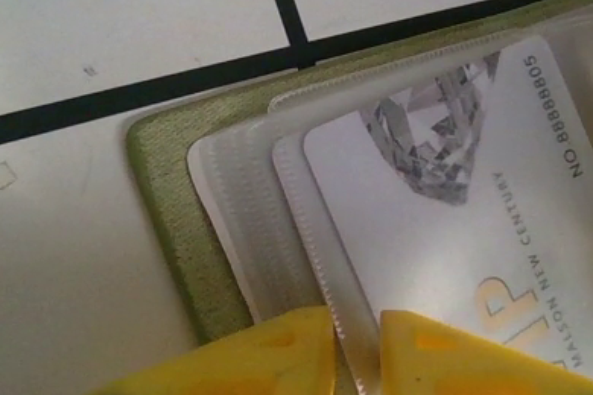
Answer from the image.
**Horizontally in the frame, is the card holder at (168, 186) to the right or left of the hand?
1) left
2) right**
1) left

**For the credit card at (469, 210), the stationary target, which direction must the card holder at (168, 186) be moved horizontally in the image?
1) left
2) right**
2) right

